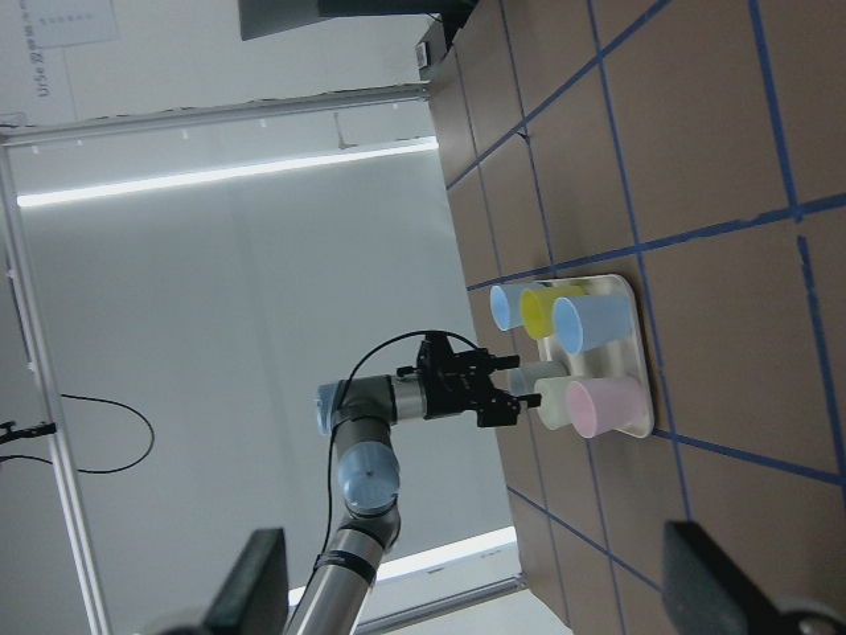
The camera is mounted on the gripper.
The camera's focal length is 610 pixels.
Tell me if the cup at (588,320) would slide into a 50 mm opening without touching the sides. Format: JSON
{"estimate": false}
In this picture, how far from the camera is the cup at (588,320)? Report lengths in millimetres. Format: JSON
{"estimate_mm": 769}
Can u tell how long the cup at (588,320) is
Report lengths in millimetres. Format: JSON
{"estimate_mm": 97}
